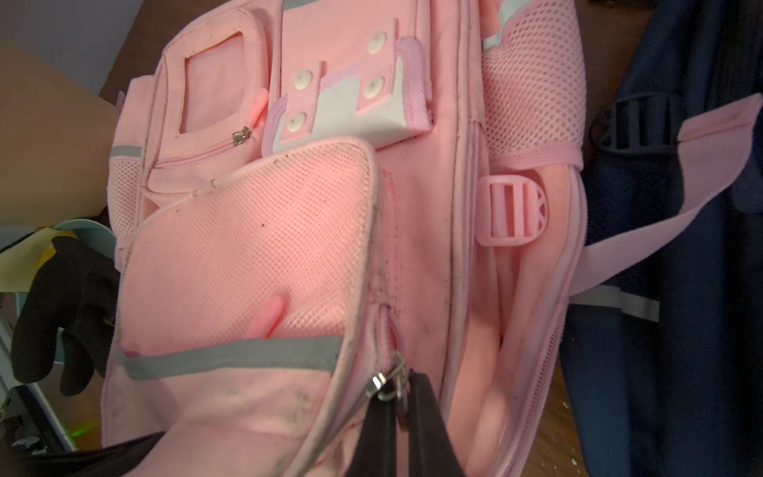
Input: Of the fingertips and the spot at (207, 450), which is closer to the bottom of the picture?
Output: the spot at (207, 450)
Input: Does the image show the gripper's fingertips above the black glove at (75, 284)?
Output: no
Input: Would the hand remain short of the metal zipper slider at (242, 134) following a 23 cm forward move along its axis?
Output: no
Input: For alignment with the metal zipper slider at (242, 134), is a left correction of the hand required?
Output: yes
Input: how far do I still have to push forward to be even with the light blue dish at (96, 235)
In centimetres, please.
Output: around 23.0 cm
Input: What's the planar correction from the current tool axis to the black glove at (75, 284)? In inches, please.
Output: left: 12.9 in / down: 3.2 in
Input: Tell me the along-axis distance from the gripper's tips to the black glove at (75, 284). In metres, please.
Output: around 0.170 m
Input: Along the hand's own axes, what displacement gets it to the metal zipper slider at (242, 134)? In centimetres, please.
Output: left: 9.7 cm / up: 6.5 cm / forward: 13.4 cm
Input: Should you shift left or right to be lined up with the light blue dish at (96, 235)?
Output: left
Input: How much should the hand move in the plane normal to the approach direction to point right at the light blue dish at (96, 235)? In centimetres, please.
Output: left: 35.1 cm / down: 5.6 cm
